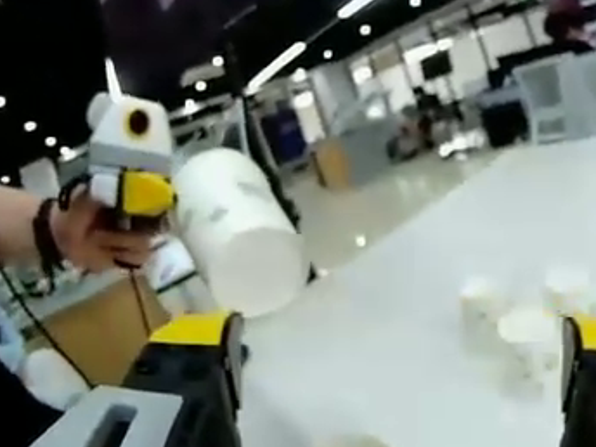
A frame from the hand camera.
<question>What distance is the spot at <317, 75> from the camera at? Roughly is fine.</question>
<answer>Roughly 558 cm from the viewpoint.</answer>
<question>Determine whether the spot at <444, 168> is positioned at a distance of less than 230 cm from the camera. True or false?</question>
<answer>false</answer>
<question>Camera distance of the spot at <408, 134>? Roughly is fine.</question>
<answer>Depth: 548 cm.</answer>
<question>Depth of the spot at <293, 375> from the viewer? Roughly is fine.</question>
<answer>That's 49 cm.</answer>
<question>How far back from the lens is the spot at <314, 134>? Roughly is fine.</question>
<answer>Depth: 583 cm.</answer>
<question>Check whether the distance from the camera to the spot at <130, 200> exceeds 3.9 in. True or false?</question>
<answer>true</answer>
